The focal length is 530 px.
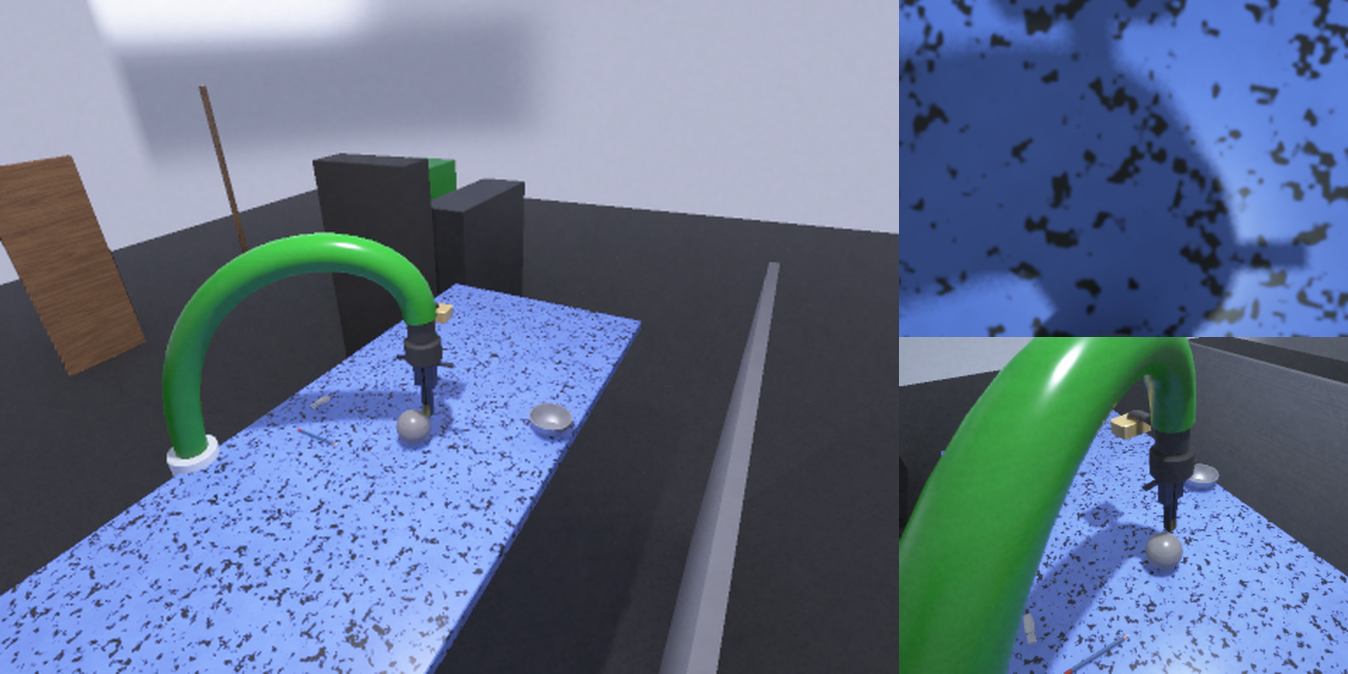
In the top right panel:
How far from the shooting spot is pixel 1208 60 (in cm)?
21.3

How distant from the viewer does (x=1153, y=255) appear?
0.218m

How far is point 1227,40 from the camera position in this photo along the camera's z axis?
212 millimetres

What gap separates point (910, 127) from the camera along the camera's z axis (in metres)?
0.219

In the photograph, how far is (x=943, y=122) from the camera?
0.218 m

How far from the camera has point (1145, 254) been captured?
0.218 metres

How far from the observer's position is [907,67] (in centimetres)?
21.8

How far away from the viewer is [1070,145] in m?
0.217

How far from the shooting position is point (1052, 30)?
215 millimetres

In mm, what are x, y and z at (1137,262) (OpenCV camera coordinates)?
(6, 39, 218)

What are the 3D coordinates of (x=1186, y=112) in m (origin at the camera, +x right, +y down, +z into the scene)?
(0.026, -0.023, 0.214)
